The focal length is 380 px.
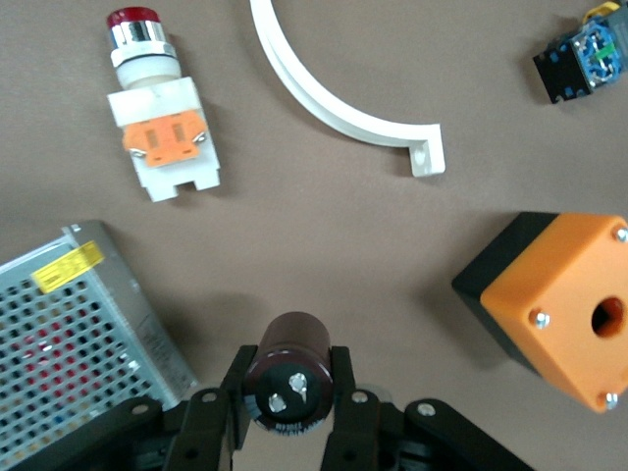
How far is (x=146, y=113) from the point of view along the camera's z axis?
0.539 ft

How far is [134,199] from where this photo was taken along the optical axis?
0.195 metres

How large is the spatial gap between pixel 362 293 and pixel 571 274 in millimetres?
106

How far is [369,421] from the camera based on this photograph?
10.5cm

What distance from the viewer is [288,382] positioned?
0.424 feet

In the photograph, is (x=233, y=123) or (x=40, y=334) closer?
(x=40, y=334)

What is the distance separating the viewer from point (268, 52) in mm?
189

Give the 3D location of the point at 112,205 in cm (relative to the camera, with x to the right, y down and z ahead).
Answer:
(-10.5, -1.7, 19.3)

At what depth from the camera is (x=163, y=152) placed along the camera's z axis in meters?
0.168

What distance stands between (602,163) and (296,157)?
0.203m

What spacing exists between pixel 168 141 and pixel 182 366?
0.115 m

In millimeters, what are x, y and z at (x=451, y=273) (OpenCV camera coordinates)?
(84, 21, 236)

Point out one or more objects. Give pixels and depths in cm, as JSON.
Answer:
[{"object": "capacitor", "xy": [287, 371], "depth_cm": 12.9}]

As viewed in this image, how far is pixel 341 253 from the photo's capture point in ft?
0.722

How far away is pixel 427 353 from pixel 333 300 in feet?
0.237

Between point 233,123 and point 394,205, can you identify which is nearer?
point 233,123

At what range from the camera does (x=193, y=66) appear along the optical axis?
0.192 metres

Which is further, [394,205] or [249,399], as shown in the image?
[394,205]
